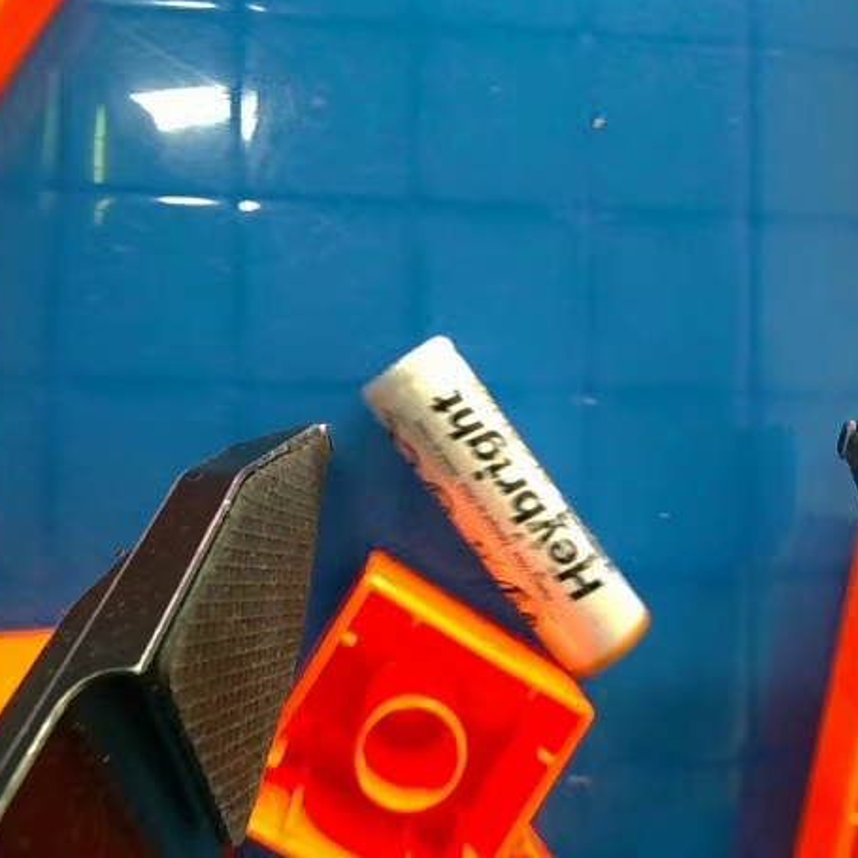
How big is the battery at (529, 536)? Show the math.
True size ~ 5.3 cm
Edge pixels: (399, 360), (618, 656)
Size in the image = sqrt((618 - 399)**2 + (656 - 360)**2) = 368 px
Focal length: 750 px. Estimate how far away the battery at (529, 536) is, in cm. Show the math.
Depth = focal length * true size / size in the image = 750 * 5.3 / 368 = 10.8 cm
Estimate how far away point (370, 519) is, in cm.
12.0
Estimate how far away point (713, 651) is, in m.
0.124
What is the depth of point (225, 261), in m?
0.120
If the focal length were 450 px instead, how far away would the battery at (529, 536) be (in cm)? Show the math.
Depth = focal length * true size / size in the image = 450 * 5.3 / 368 = 6.5 cm
